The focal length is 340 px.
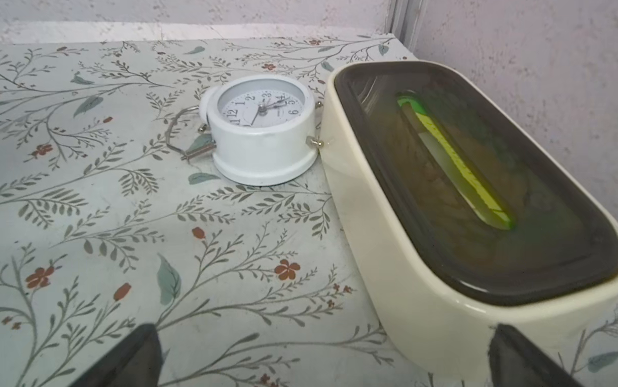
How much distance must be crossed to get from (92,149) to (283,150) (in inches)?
6.17

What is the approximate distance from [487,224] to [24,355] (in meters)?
0.230

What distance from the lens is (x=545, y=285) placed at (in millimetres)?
141

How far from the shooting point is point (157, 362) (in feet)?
0.344

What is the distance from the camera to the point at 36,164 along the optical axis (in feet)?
0.862

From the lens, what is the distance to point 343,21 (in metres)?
0.488

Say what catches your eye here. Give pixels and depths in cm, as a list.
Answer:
- dark lid (452,245): 15.4 cm
- cream box (414,313): 15.8 cm
- white alarm clock (259,129): 23.1 cm

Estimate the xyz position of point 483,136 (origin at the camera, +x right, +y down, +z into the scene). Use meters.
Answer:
(0.113, -0.035, 0.211)

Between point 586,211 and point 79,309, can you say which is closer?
point 586,211

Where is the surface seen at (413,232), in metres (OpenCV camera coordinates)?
(0.048, 0.016, 0.155)

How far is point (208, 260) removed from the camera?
0.719 feet

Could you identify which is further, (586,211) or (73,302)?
(73,302)

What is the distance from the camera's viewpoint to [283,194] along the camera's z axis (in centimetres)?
25.9

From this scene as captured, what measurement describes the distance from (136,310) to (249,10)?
0.388 m

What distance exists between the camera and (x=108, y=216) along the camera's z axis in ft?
0.776

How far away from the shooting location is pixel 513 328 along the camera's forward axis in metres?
0.092

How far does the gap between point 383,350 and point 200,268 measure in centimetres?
11.4

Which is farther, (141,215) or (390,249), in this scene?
(141,215)
